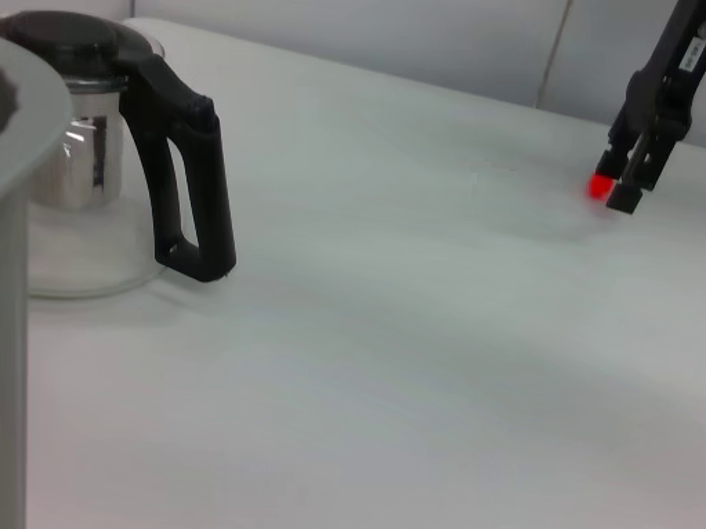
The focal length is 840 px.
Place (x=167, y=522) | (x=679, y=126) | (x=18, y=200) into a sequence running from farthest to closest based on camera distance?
(x=679, y=126)
(x=167, y=522)
(x=18, y=200)

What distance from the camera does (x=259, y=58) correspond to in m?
0.721

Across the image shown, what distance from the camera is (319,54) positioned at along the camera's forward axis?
0.767m

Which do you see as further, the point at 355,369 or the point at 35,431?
the point at 355,369

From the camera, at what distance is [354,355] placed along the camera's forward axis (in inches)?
16.14

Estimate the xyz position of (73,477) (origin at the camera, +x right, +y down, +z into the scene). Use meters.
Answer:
(-0.106, 0.081, 0.319)

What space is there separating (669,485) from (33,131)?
1.059 ft

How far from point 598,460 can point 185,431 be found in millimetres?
182

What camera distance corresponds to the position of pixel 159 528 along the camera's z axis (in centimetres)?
30.7

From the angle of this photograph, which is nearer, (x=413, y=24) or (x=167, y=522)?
(x=167, y=522)

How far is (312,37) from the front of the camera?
29.95 inches

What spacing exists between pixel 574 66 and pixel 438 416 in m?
0.452

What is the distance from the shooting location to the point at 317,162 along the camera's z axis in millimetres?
579

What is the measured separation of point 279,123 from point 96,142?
0.246 meters

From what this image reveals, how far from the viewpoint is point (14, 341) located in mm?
167

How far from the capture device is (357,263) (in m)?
0.479

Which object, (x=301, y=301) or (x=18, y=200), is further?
(x=301, y=301)

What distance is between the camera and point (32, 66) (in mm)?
167

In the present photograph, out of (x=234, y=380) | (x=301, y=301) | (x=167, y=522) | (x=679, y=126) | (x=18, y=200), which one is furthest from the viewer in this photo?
(x=679, y=126)

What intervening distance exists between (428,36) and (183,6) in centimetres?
22.4

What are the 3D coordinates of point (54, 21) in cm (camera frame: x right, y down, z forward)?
(-13.5, -11.0, 38.1)

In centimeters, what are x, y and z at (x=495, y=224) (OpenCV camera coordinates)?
(9.2, -2.6, 54.6)

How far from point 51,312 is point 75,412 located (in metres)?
0.068
